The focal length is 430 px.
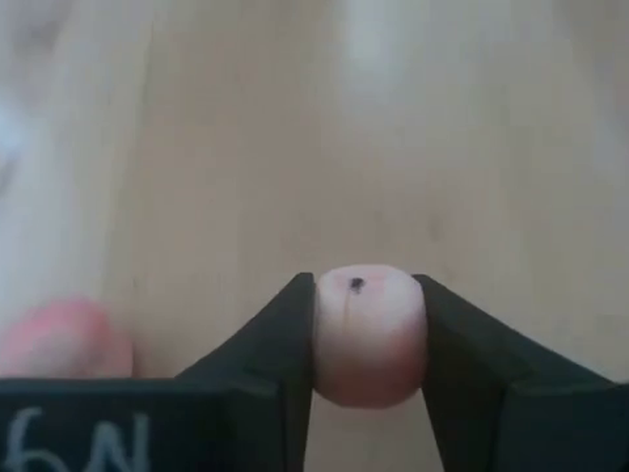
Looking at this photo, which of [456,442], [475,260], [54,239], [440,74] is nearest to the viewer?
[456,442]

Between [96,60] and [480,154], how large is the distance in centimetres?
17.8

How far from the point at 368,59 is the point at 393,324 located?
0.134 metres

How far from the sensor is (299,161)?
159mm

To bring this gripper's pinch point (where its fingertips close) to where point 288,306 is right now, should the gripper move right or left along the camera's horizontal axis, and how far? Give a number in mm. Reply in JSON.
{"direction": "left", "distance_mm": 17}

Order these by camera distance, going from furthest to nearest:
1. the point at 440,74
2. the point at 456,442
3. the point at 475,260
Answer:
the point at 440,74
the point at 475,260
the point at 456,442

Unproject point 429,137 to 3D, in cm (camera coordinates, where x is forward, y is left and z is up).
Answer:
(15.8, -4.3, 3.7)

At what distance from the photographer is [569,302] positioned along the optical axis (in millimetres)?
124

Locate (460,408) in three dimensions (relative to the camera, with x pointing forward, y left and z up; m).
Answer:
(0.074, -0.026, -0.030)

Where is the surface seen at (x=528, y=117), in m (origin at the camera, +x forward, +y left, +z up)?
(0.158, -0.081, 0.045)

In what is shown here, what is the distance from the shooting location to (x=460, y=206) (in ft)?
0.468

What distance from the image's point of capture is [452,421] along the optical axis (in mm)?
78

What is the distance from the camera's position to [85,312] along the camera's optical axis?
0.119m

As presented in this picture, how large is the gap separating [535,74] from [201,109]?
13.7 cm

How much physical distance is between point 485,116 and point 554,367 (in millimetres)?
120

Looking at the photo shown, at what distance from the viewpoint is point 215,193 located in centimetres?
15.6

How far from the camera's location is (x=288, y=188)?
153mm

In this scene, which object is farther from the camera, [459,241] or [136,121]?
[136,121]

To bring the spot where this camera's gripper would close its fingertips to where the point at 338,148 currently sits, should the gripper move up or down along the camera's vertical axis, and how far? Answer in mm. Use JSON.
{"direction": "up", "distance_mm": 51}

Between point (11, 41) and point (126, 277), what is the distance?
161mm

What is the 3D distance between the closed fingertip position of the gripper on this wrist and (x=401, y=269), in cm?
3.0

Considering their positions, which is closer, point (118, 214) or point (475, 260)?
point (475, 260)

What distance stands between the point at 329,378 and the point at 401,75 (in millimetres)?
135

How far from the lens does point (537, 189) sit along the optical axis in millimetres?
143

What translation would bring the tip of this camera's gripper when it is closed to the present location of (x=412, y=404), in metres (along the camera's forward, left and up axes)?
(0.006, -0.014, -0.028)

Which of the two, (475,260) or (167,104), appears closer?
(475,260)

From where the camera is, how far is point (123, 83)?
19.1cm
